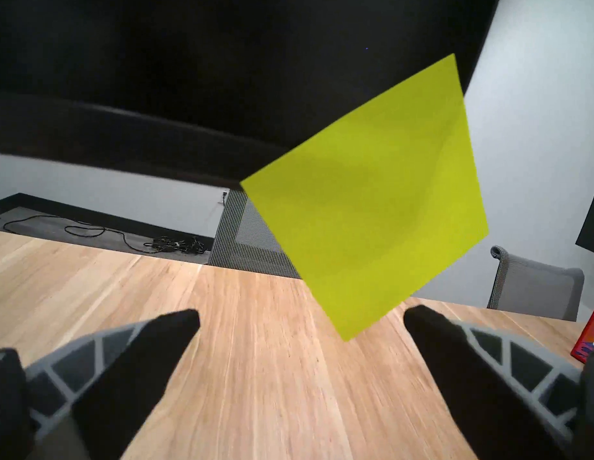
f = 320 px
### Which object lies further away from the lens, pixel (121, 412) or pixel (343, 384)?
pixel (343, 384)

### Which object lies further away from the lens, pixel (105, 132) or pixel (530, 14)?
pixel (530, 14)

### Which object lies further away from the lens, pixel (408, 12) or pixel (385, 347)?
pixel (385, 347)

